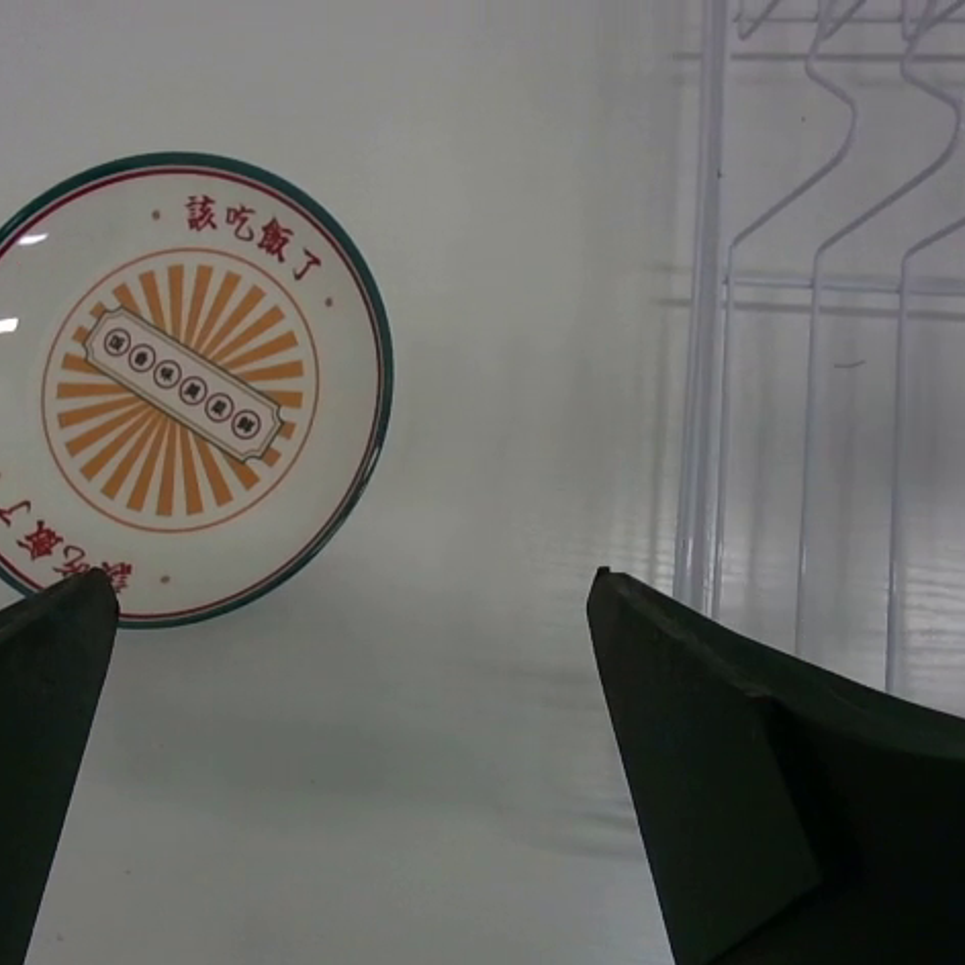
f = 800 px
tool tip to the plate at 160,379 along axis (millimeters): 177
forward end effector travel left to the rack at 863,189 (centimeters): 21.7
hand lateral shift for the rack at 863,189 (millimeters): right 203
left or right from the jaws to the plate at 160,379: left
